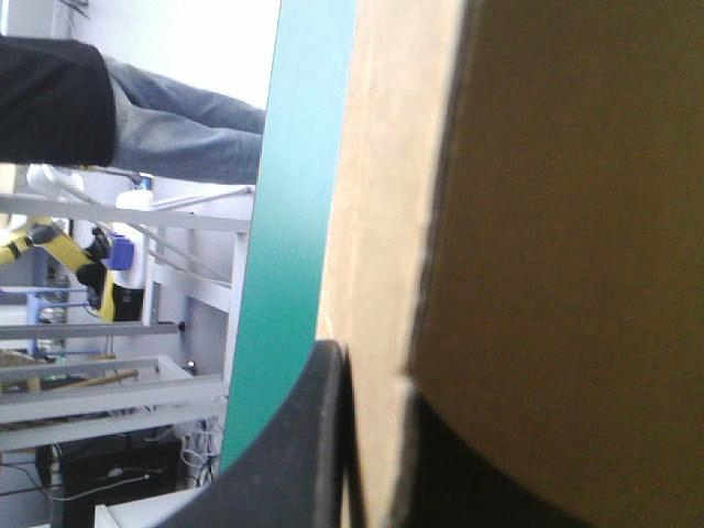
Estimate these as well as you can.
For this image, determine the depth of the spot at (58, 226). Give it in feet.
8.8ft
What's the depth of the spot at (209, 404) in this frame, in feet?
6.0ft
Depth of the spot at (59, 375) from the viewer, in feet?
7.3ft
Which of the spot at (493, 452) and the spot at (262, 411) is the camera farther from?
the spot at (262, 411)
